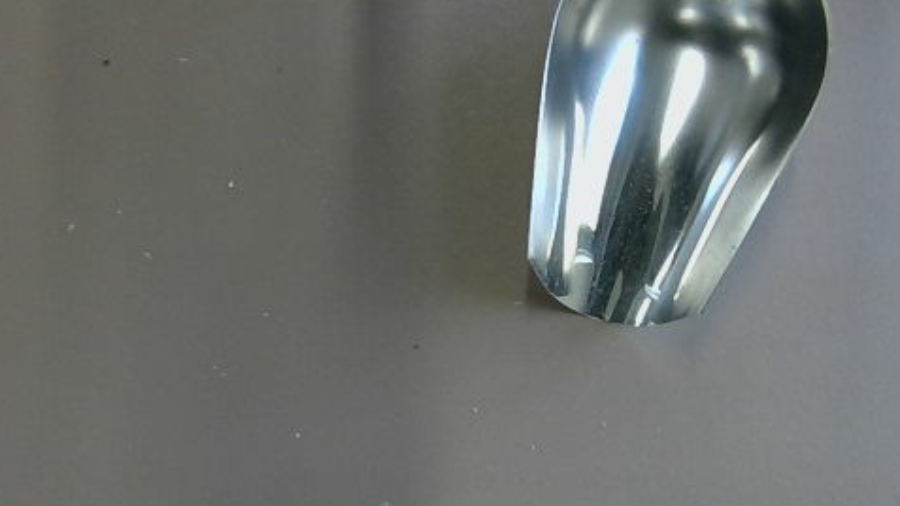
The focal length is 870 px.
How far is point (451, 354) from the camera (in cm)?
33.7
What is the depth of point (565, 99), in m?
0.310
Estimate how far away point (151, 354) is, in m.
0.338
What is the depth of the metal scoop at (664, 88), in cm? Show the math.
Actual size ≈ 9.4 cm
Edges: (545, 65), (806, 117)
Size in pixels = √((806 - 545)² + (117 - 65)²) = 266 px
Depth = focal length × actual size / size in pixels = 870 × 9.4 / 266 = 30.7 cm
